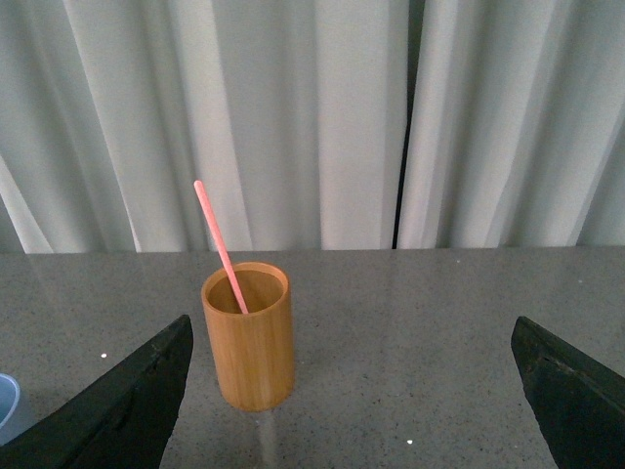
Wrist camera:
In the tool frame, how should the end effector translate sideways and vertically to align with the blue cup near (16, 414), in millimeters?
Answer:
225 millimeters left, 182 millimeters down
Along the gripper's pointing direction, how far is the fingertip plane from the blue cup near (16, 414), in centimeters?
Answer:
10 centimeters
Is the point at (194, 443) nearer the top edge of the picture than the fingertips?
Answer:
no
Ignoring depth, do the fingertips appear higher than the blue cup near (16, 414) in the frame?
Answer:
yes
